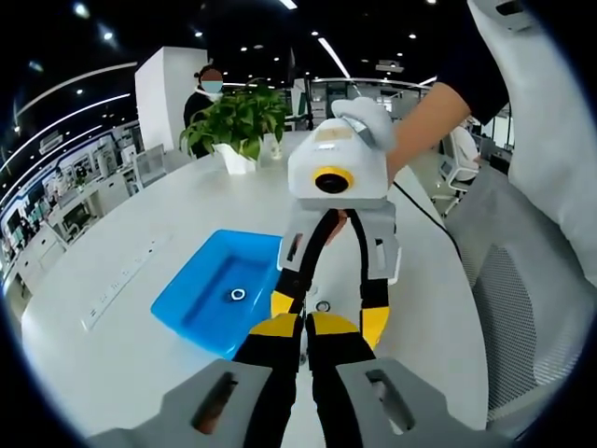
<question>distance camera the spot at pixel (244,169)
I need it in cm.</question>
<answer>67.7 cm</answer>
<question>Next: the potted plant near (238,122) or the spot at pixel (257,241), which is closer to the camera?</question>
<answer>the spot at pixel (257,241)</answer>
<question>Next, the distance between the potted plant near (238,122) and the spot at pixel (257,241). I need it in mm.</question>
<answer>442 mm</answer>
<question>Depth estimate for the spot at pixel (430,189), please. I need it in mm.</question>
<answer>2205 mm</answer>
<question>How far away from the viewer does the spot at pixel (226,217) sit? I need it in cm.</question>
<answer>42.1 cm</answer>
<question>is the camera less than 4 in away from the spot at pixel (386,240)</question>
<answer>no</answer>
